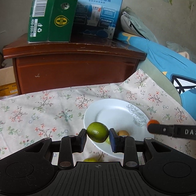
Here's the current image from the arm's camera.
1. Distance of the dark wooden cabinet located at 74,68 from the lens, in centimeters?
33.9 cm
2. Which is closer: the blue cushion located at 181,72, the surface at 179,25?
The blue cushion located at 181,72
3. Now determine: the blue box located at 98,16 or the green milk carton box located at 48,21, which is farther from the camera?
The blue box
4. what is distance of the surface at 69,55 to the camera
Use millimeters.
302 mm
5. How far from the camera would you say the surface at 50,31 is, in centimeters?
22.8 cm
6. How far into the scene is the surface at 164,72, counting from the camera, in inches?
13.7 in
